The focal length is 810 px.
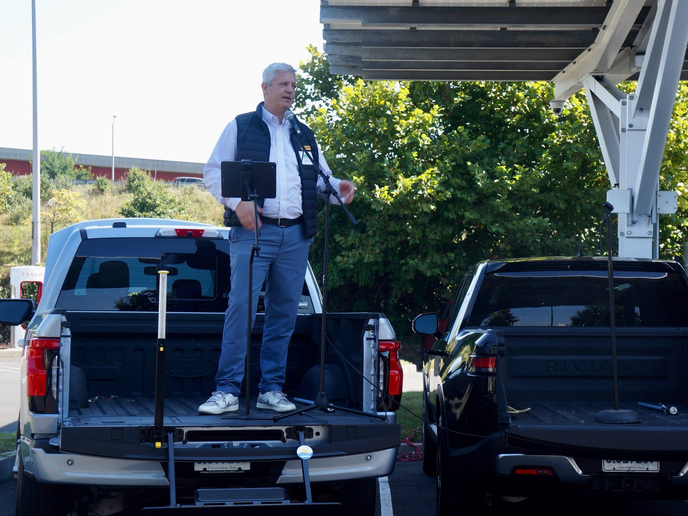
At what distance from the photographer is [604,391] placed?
192 inches

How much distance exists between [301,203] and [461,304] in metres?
1.63

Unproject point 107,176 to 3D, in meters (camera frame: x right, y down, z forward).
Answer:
(-20.88, -7.21, 71.51)

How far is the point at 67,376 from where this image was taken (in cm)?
394

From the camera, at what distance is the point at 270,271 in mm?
4907

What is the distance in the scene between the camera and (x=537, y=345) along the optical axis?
4.82 meters

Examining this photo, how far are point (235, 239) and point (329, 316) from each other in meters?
0.74

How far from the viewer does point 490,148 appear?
17.4 metres

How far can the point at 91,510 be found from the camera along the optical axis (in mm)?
4168

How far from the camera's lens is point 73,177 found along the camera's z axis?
6012 cm

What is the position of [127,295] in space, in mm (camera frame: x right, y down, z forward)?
(-1516, 261, 5668)

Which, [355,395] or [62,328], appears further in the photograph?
[355,395]

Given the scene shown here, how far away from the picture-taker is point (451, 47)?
404 inches

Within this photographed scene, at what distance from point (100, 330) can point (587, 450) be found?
9.13 feet

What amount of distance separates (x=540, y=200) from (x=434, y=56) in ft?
22.5

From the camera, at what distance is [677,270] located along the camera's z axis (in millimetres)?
5267

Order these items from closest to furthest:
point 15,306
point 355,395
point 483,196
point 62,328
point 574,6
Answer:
point 62,328 < point 355,395 < point 15,306 < point 574,6 < point 483,196

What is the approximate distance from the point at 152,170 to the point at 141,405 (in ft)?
221

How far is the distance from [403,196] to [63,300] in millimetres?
10945

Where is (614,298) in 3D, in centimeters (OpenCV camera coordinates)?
(173, 26, 512)

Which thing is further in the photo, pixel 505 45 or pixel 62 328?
pixel 505 45

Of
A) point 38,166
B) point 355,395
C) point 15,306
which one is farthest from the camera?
point 38,166

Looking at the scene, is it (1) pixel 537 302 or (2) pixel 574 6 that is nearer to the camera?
(1) pixel 537 302
